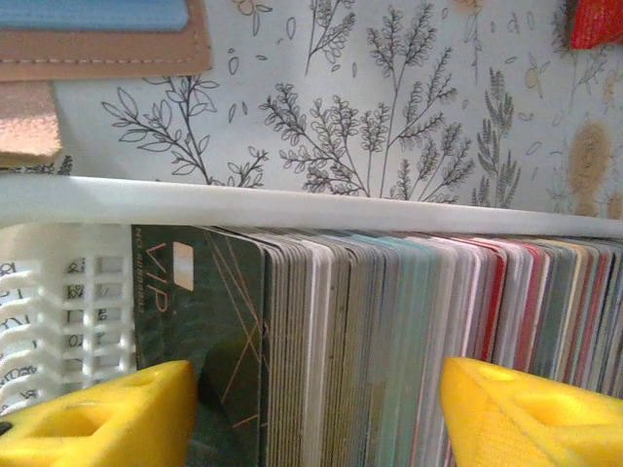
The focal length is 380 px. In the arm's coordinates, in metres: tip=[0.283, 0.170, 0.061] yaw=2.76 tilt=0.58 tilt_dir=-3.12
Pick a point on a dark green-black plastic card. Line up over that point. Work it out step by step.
Dark green-black plastic card: at (209, 331)
Going straight down, the gripper lands at: (319, 377)
Gap right in the image ≈ -0.023 m
Gap up in the image ≈ 0.014 m
Image right, in the arm's axes = (cos(yaw), sin(yaw)) = (cos(2.76), sin(2.76)) = (-0.928, 0.372)
Image up, in the arm's axes = (-sin(yaw), cos(yaw)) = (-0.372, -0.928)
Move = gap right * image right + gap up * image up = -0.023 * (-0.928, 0.372) + 0.014 * (-0.372, -0.928) = (0.016, -0.022) m
New position = tip + move = (0.283, 0.170) + (0.016, -0.022) = (0.299, 0.148) m
Length of the move = sqrt(0.016^2 + (-0.022)^2) = 0.027 m
Already lined up (within 0.02 m)? 0.027 >= 0.02, so no
